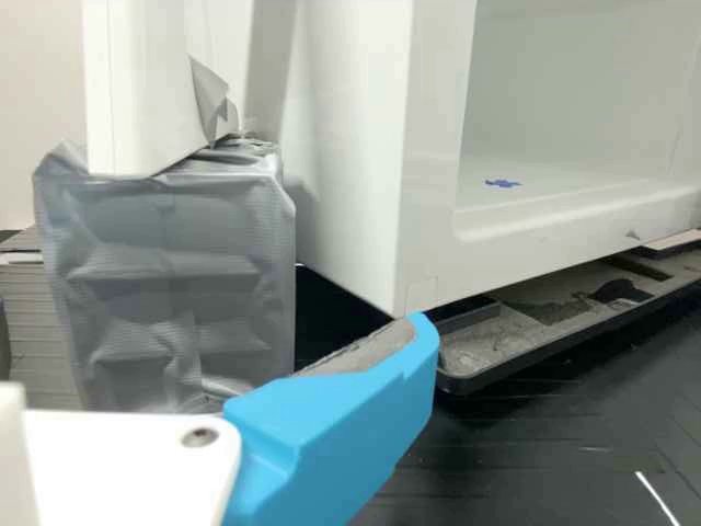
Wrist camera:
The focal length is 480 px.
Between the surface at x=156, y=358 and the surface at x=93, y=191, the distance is 7.5 centimetres.
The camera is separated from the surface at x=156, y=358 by 20.8 centimetres.
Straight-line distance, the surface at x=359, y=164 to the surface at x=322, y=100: 4.3 centimetres.
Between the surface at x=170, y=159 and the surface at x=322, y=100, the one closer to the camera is the surface at x=170, y=159.
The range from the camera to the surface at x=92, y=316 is 19.7 centimetres.
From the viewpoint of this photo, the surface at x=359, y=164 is 22.0 centimetres away.
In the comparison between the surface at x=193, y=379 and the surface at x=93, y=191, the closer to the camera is the surface at x=93, y=191.
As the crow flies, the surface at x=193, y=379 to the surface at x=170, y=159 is 9.7 centimetres.
